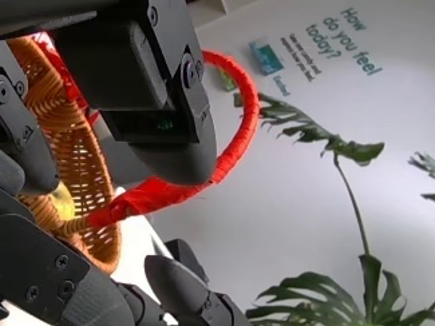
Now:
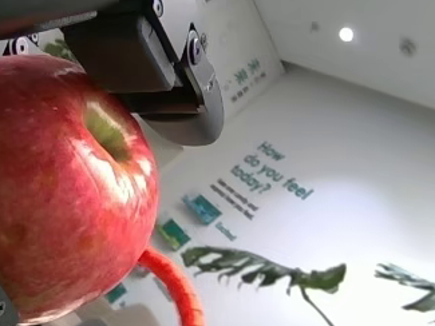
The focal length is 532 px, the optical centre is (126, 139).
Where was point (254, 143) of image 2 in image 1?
[339, 7]
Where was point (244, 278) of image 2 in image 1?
[285, 131]
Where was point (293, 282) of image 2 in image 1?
[329, 146]
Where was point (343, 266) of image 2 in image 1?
[381, 145]
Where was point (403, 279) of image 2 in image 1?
[433, 172]
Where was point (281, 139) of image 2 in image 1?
[368, 10]
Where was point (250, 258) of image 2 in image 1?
[297, 115]
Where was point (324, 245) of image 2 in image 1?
[372, 122]
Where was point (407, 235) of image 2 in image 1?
out of view
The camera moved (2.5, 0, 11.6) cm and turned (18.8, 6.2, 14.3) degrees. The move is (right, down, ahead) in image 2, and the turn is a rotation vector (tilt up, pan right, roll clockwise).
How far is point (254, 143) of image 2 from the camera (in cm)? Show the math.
Match in image 1: (339, 7)
Lens distortion: small
Corrected for the turn = (339, 7) rotated by (-18.8, -6.2, -14.3) degrees = (253, 146)
Disparity in y = 146 - 143 = 3 px, too small to triangulate
Estimated depth ≈ 404.0 cm
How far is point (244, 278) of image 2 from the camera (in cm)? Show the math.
Match in image 1: (285, 131)
Lens distortion: small
Corrected for the turn = (285, 131) rotated by (-18.8, -6.2, -14.3) degrees = (244, 274)
Disparity in y = 274 - 278 = -4 px, too small to triangulate
Estimated depth ≈ 202.5 cm
